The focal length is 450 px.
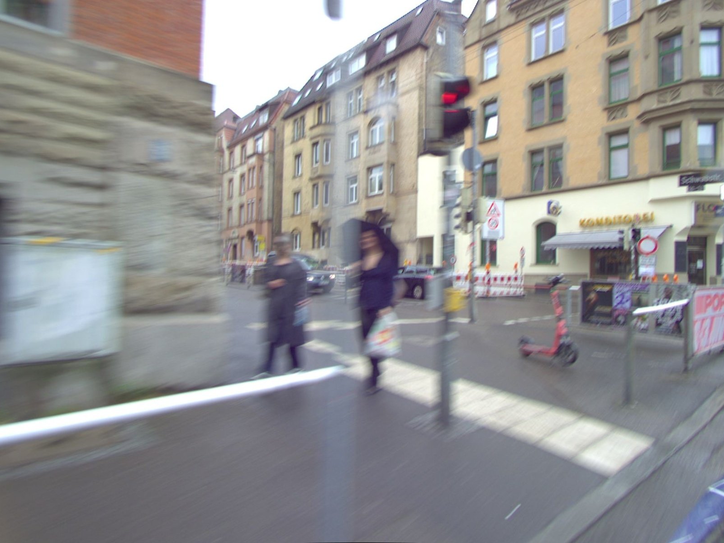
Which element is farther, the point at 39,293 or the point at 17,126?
the point at 17,126

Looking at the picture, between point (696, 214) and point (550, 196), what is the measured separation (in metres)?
6.34

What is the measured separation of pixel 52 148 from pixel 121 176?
58 cm

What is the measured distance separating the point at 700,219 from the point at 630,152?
4189mm

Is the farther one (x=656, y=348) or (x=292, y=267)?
(x=656, y=348)

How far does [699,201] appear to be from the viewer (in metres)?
18.0

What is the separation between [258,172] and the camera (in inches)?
1867

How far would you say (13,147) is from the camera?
3.87 metres

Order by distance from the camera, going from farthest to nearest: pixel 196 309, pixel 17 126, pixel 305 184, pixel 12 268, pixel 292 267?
pixel 305 184 > pixel 196 309 > pixel 292 267 > pixel 17 126 > pixel 12 268

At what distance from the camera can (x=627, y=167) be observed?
67.0ft

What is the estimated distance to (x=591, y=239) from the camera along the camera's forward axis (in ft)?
64.4

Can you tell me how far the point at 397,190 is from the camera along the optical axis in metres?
31.6

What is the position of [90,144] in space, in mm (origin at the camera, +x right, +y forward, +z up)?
(-2578, 4263, 1163)

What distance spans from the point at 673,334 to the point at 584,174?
1562cm

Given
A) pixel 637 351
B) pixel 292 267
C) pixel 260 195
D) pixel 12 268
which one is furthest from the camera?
pixel 260 195

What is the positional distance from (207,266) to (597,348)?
21.4 feet

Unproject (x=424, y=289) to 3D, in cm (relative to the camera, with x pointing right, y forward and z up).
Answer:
(252, 1802, -70)

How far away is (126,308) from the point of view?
4316 mm

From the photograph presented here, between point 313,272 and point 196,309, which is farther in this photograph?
point 196,309

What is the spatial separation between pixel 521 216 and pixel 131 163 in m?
22.5

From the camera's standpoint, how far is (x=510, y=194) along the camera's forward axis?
2450 centimetres

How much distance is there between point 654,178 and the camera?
19113 millimetres

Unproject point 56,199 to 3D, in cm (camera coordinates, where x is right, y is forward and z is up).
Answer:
(-277, 407, 63)
